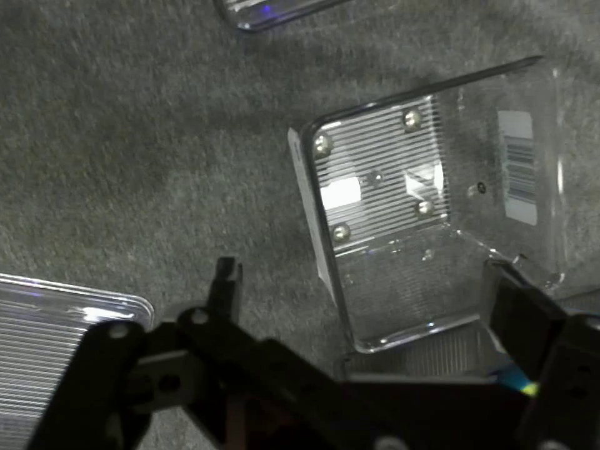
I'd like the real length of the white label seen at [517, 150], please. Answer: 6.8 centimeters
